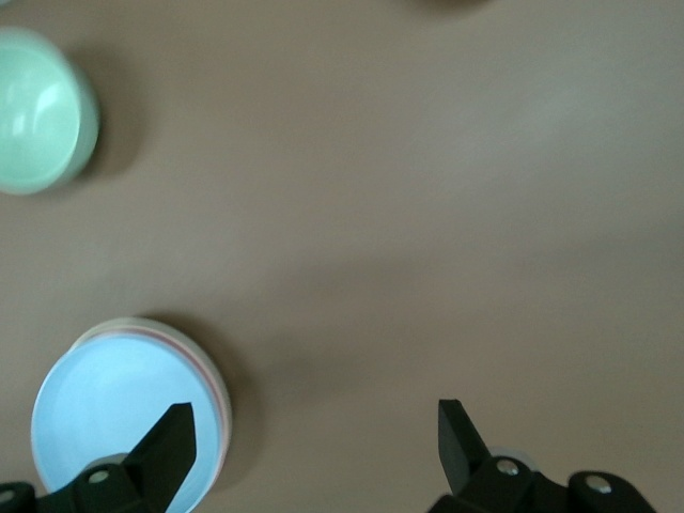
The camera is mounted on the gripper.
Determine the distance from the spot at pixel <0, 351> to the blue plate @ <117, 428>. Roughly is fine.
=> 7 in
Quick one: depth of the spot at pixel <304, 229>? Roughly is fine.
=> 16 in
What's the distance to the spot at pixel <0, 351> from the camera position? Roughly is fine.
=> 19 in
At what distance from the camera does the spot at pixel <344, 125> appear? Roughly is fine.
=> 16 in
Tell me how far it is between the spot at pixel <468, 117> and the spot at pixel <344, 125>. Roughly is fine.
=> 5 in
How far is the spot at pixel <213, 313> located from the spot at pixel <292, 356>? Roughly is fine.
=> 4 in
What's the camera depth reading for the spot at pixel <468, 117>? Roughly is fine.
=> 15 in
